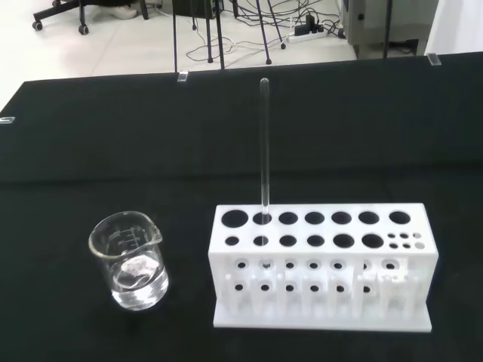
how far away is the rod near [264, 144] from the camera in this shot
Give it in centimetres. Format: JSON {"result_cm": 46.7}
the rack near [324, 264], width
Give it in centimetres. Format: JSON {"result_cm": 13.4}
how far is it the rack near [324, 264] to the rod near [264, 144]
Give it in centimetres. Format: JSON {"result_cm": 14.0}
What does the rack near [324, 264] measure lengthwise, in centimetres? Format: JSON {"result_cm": 22.8}
